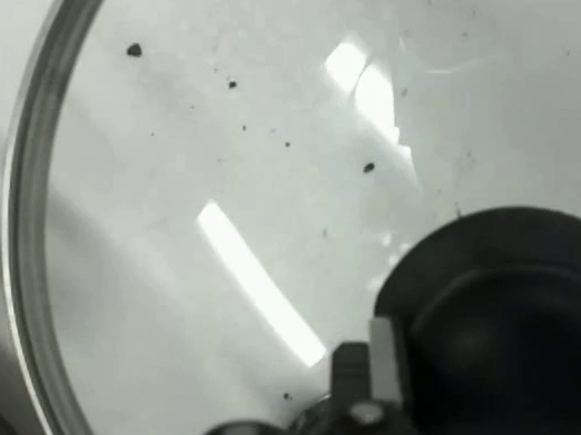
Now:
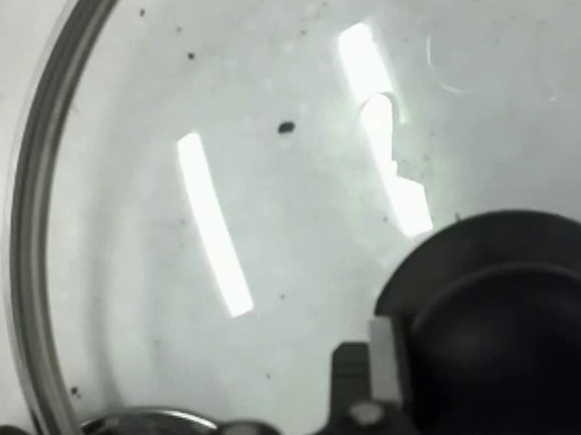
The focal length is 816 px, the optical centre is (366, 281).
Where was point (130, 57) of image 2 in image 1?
[244, 159]
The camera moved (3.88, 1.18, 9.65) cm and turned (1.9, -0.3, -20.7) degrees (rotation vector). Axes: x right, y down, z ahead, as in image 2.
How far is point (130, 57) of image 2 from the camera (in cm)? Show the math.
Same point in image 1: (244, 159)
Lens distortion: small
Corrected for the turn = (244, 159) rotated by (-1.9, 0.3, 20.7) degrees = (295, 152)
Disparity in x = 295 - 130 = 165 px
Pixels from centre = 295 - 366 = -71 px
Depth = (focal length * move right - pixels from centre * move ahead) / disparity = (816 * 3.88 - (-71) * 9.65) / 165 = (3166.08 - (-685.15)) / 165 = 3851.23 / 165 = 23.3 cm
